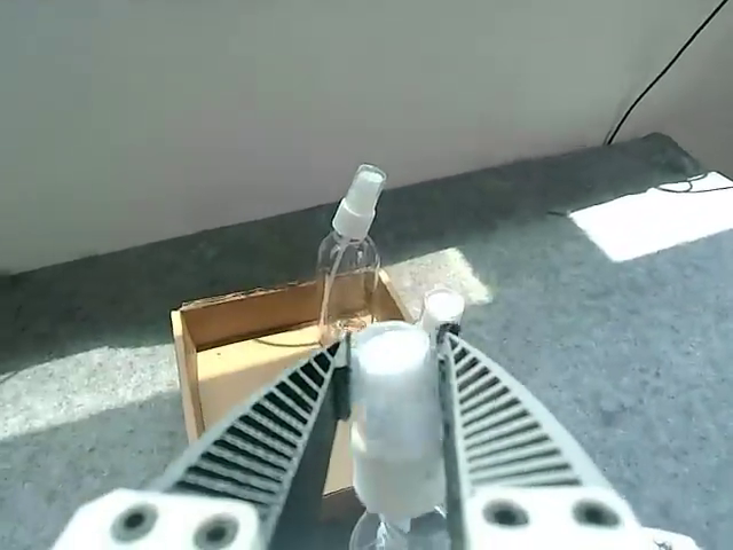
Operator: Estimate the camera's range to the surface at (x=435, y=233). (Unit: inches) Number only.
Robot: 19.4
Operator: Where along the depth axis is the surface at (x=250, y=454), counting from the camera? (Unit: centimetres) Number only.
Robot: 9.4
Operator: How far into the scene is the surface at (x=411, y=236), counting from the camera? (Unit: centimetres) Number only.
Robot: 48.6
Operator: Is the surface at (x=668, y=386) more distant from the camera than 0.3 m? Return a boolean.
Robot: True
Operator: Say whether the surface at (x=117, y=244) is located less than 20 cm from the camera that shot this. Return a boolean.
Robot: False
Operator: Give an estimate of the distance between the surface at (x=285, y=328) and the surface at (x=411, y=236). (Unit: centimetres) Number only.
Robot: 15.9
